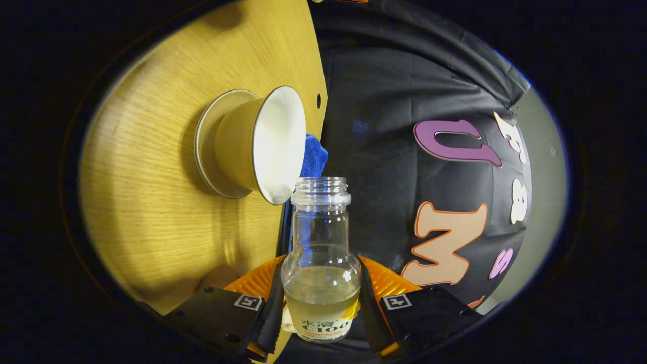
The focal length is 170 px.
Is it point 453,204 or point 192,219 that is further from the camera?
point 453,204

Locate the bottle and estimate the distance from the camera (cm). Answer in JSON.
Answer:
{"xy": [320, 263], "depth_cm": 9.5}

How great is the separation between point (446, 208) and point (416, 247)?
209 mm

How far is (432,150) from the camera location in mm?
482

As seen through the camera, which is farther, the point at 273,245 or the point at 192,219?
the point at 273,245

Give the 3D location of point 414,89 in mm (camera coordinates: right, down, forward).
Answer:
(432, -527, 552)

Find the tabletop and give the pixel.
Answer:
(151, 212)

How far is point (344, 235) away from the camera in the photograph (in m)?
0.106

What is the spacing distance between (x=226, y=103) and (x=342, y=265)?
0.194 m

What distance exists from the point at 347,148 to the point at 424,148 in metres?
0.304

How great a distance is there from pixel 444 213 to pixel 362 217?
1.071ft

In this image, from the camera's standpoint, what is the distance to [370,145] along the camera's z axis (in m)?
0.591

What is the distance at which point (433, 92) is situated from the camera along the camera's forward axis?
530 millimetres

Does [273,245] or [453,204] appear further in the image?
[453,204]

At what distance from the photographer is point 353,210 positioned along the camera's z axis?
58.0 cm

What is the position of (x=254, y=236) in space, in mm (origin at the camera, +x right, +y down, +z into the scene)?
(-122, 99, 250)

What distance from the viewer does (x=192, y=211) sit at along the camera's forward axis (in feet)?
0.405

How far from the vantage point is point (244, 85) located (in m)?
0.154

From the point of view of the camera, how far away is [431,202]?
1.650 feet
